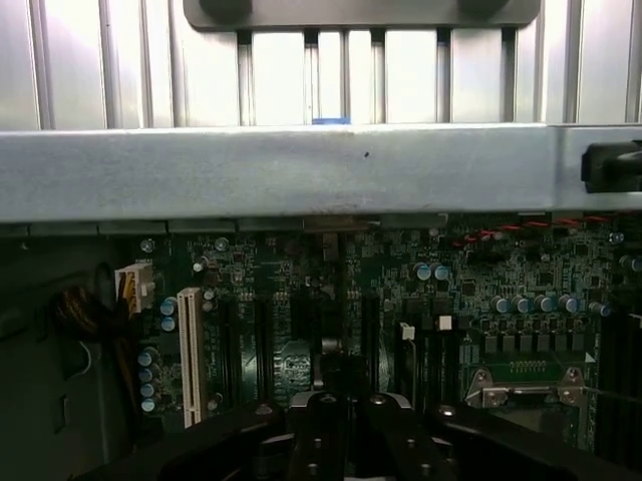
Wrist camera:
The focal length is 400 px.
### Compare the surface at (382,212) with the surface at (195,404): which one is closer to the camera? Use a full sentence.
The nearer to the camera, of the surface at (382,212) and the surface at (195,404), is the surface at (382,212).

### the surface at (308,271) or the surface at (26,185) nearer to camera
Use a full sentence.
Out of the surface at (308,271) and the surface at (26,185), closest to the camera is the surface at (26,185).

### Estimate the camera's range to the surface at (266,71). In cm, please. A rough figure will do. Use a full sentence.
The depth of the surface at (266,71) is 23 centimetres.

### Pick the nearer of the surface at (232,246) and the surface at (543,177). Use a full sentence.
Of the surface at (232,246) and the surface at (543,177), the camera is closer to the surface at (543,177).

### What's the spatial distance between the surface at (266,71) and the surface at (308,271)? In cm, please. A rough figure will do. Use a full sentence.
The estimated distance from the surface at (308,271) to the surface at (266,71) is 12 centimetres.

